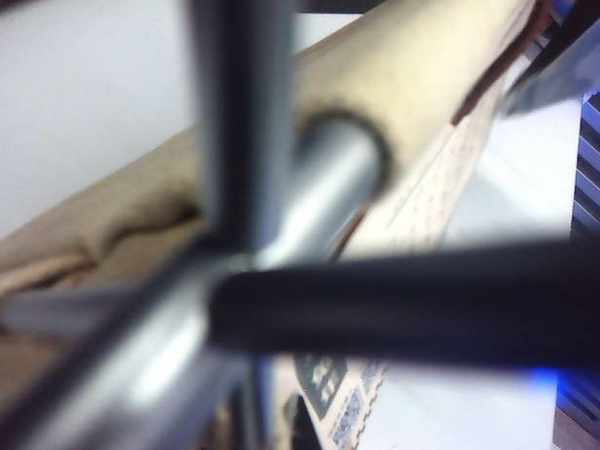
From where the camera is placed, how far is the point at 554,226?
33.3 centimetres

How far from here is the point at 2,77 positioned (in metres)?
0.188

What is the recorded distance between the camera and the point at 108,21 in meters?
0.230

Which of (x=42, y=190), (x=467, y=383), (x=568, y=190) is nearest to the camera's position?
(x=42, y=190)

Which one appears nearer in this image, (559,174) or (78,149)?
(78,149)

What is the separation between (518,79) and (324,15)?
18.9 centimetres

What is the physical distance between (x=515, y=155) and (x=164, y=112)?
28.1cm

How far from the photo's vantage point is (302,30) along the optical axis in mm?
307

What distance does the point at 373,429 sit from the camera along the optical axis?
18.7cm

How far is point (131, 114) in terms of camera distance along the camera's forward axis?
20.9 centimetres

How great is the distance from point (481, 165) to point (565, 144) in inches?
5.81

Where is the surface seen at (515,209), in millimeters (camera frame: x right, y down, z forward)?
(158, -11, 320)

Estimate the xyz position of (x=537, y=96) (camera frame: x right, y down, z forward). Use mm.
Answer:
(101, -55, 186)

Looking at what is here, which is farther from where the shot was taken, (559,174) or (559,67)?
(559,174)

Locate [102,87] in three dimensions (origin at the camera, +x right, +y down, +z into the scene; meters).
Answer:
(-0.092, -0.064, 0.208)

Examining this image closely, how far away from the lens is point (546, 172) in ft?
1.211

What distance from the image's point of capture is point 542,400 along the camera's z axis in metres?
0.239

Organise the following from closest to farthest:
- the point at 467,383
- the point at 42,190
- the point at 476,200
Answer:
the point at 42,190
the point at 467,383
the point at 476,200

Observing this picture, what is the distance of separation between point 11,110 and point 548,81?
0.726ft

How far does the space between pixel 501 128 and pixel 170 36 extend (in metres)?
0.273

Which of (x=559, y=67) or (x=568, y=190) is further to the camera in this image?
(x=568, y=190)

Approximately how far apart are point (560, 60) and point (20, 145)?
22.0 cm

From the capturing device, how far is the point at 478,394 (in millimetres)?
221
